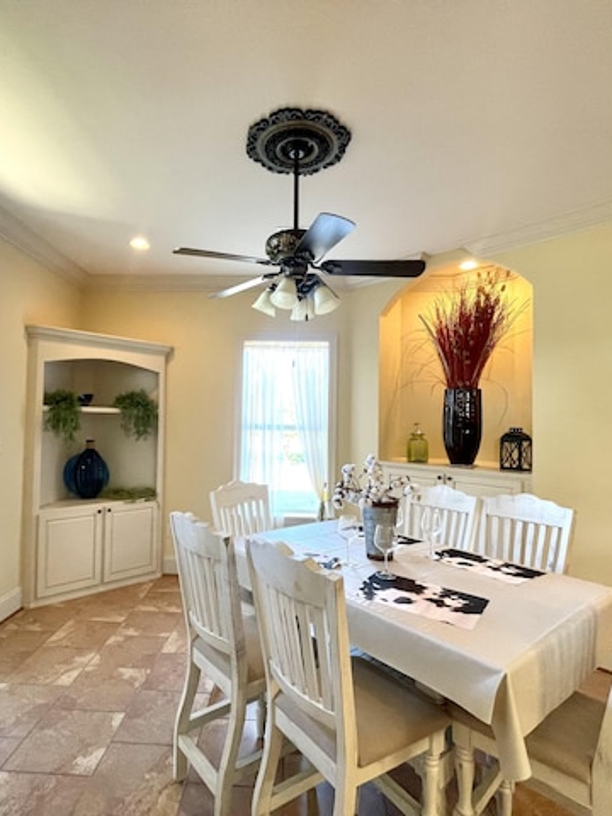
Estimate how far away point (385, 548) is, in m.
1.987
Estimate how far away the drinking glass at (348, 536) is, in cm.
237.3
